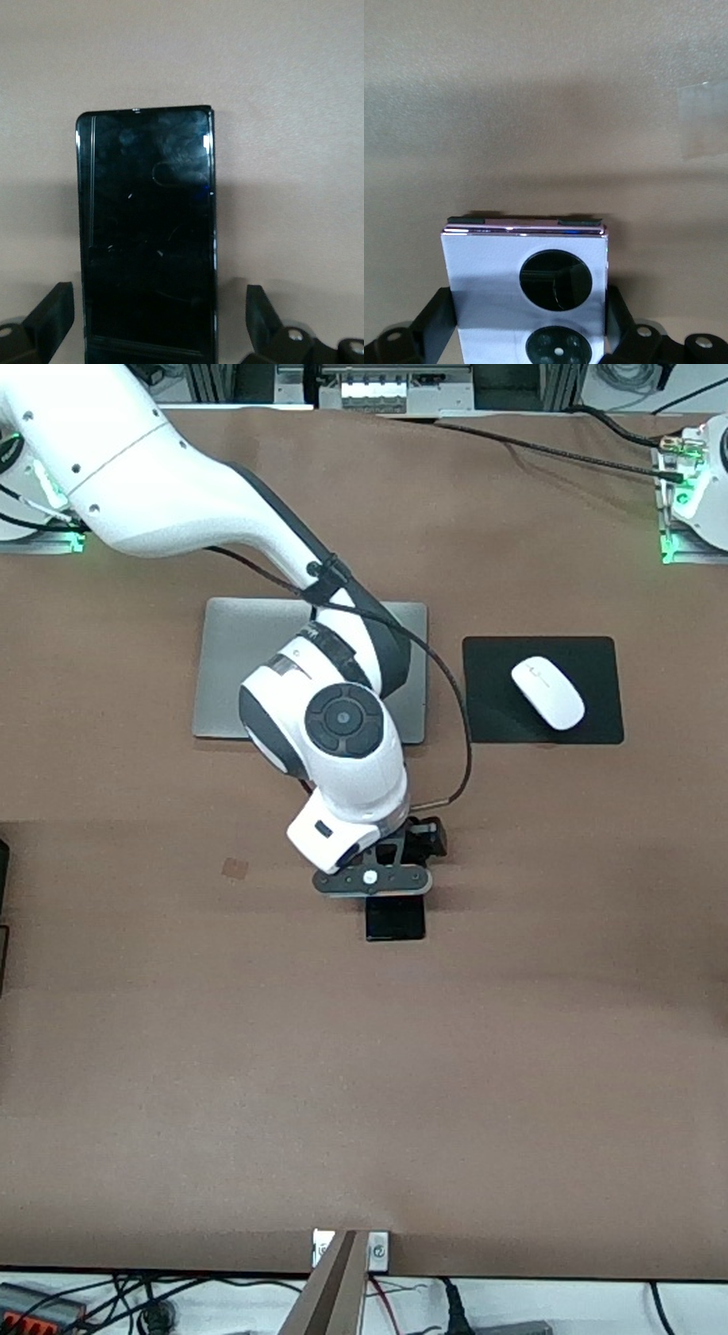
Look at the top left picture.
Could you check if the long black phone at [146, 236] is closer to the camera than 0.23m?
yes
Find the depth of the spot at pixel [125, 267]. Report lengths in m. Leave out the unit.
0.143
Please tell me the depth of the spot at pixel [101, 242] as seen from the camera. Report lengths in m. Leave out the unit.
0.144
Give me the range from the camera to the spot at pixel [237, 94]. Report lengths in m. Leave out the unit.
0.152
Depth reading at the spot at pixel [222, 337]? Report lengths in m. Leave out the unit.
0.161
If you measured straight from the long black phone at [146, 236] to the spot at pixel [332, 182] with a ruler, what would you get? Report lengths in m. Leave out the unit.
0.098
Give an estimate of the distance between the spot at pixel [222, 337] and the spot at pixel [125, 267]. Report lengths in m. Leave out the unit.
0.070
What's the camera depth reading for the spot at pixel [187, 253]? Report lengths in m. Leave out the unit.
0.137
